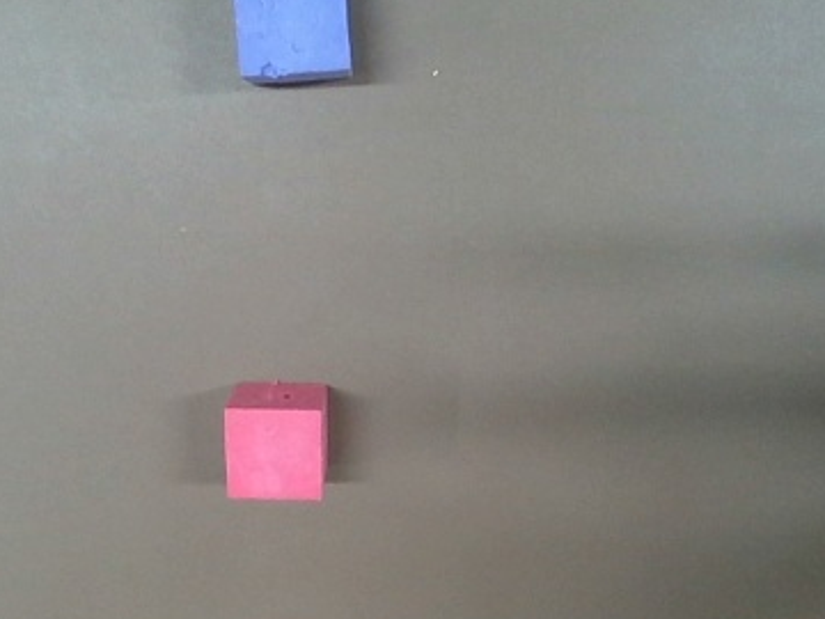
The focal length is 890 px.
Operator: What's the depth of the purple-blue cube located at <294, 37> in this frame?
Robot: 0.479 m or so.
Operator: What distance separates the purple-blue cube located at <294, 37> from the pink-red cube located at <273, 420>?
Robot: The distance is about 0.217 m.
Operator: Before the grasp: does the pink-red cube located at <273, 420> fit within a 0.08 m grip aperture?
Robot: Yes.
